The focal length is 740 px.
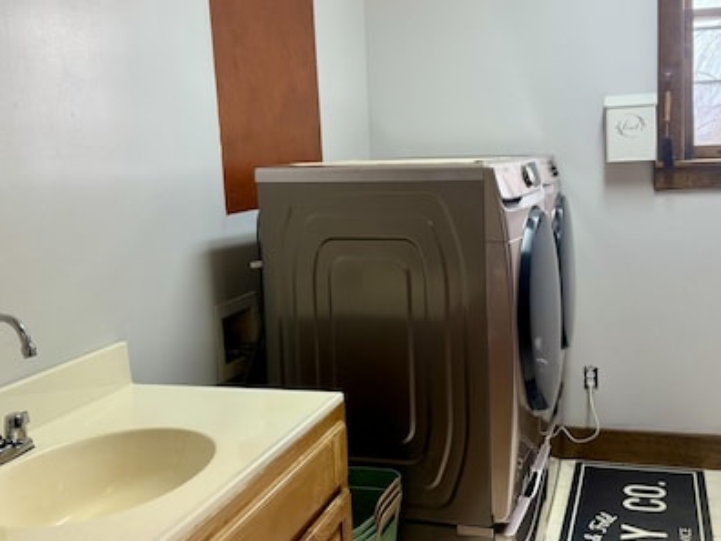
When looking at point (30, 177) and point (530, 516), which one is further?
point (530, 516)

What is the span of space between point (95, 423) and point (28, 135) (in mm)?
574

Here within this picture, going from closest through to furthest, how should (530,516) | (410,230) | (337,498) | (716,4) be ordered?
1. (337,498)
2. (410,230)
3. (530,516)
4. (716,4)

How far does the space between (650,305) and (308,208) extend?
1629 millimetres

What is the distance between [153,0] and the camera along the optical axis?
1.85 metres

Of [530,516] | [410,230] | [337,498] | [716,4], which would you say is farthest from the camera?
[716,4]

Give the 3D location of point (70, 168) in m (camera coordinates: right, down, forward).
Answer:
(-0.60, -0.22, 1.62)

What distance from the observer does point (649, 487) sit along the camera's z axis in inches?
111

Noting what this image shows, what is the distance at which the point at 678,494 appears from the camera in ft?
8.98

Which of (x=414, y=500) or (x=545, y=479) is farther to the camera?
(x=545, y=479)

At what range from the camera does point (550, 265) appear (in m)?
2.18

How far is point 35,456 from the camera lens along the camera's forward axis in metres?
1.35

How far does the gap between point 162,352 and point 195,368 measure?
16 cm

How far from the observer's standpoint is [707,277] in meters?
2.83

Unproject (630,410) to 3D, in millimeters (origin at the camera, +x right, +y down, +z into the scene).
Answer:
(1119, 579, 3014)

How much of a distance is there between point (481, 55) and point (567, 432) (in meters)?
1.61

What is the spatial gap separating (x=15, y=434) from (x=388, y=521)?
2.94 ft

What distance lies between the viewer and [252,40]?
7.49 ft

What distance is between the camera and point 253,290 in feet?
7.63

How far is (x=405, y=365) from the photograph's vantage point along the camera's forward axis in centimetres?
198

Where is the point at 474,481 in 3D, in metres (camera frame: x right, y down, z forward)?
(0.30, 0.55, 1.95)

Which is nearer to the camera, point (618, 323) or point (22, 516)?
point (22, 516)

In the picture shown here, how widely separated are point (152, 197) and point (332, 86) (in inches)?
46.2
